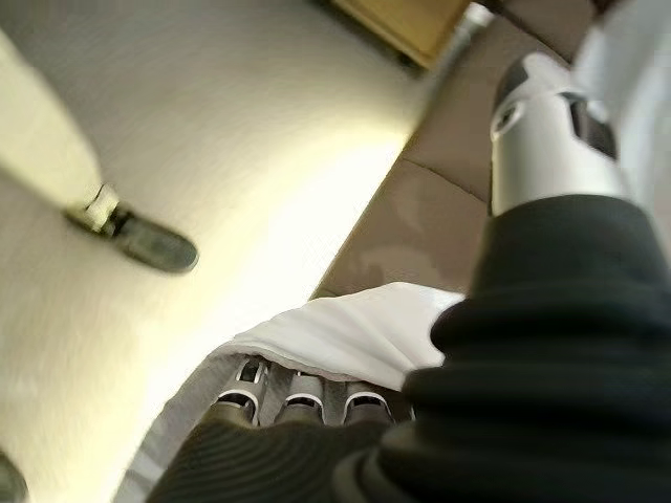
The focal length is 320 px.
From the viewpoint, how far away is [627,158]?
0.330 meters

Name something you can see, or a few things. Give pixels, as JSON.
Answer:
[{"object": "white duvet", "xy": [346, 330]}]

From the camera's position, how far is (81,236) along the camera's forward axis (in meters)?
0.437

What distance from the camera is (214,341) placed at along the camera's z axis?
440 mm

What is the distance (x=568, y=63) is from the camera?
534 millimetres
